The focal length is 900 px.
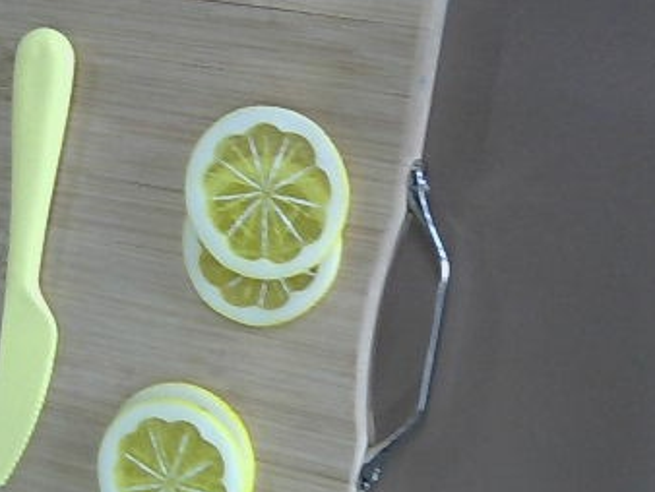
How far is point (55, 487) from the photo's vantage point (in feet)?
1.13

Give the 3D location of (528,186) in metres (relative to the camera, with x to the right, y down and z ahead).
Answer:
(0.069, -0.020, 0.306)

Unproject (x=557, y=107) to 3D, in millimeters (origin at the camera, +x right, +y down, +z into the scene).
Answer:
(78, -47, 303)

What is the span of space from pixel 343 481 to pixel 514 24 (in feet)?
0.56

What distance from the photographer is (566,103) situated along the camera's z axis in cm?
30.1

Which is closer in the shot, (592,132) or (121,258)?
(592,132)

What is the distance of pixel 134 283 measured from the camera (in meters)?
0.33

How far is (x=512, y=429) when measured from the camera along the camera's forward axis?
12.23 inches

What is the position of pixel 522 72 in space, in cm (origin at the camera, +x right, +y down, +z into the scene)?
(6.6, -5.9, 30.5)

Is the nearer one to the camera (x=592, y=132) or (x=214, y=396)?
(x=592, y=132)

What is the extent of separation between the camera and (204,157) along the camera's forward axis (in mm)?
315

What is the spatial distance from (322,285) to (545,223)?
0.261ft

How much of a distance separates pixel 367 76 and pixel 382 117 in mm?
15

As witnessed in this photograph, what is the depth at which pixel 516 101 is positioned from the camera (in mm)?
306

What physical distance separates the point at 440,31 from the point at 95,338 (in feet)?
0.55

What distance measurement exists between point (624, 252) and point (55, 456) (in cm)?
22.4

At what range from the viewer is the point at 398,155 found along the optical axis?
30.3 cm

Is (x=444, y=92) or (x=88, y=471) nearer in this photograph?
(x=444, y=92)

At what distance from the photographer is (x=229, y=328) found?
32.2cm

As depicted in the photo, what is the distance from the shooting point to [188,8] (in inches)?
12.69

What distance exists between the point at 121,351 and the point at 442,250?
0.12 m
